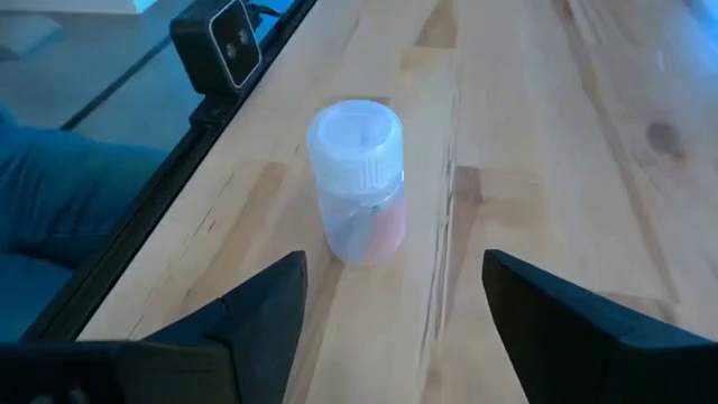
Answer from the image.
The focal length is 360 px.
check: width of the small bottle < 1.8 in? Answer yes or no.

Yes.

Tell me how far into the scene the small bottle sits, measured from the camera. Roughly is fine. Tell me briefly.

The small bottle is at a depth of 5 in.

